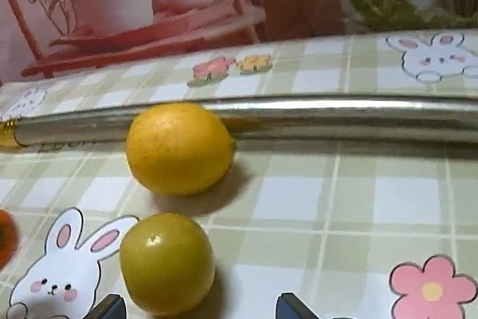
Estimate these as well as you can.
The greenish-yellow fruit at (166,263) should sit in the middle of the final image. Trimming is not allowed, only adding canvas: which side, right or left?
left
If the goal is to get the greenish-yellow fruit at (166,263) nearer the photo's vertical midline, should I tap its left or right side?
left
